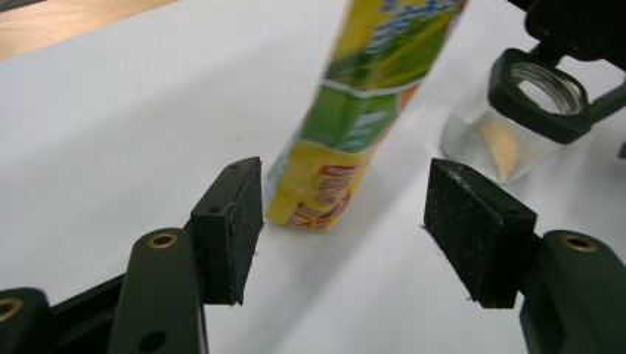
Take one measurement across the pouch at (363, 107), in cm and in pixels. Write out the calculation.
Physical span ≈ 3.9 cm
Endpoints: (320, 83), (394, 125)
Span in pixels = √((394 − 320)² + (125 − 83)²) = 85 px
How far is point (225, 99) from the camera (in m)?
0.26
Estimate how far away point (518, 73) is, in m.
0.26
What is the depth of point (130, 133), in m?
0.23
